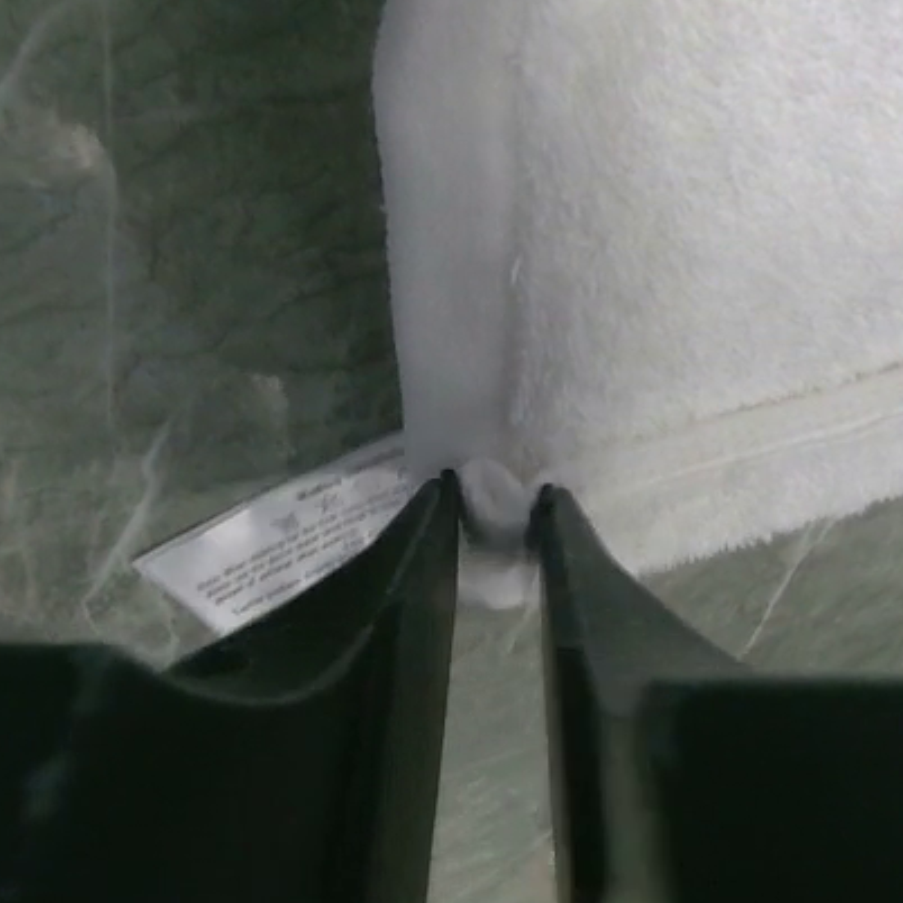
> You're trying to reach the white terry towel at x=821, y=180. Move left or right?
My answer: right.
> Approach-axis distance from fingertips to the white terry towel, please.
3.9cm from the fingertips.
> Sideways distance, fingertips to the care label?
For the care label: 4.2cm to the left.
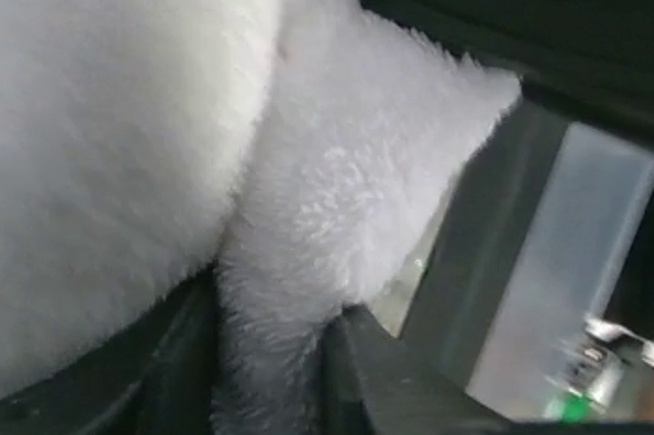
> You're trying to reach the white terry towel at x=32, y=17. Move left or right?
My answer: left.
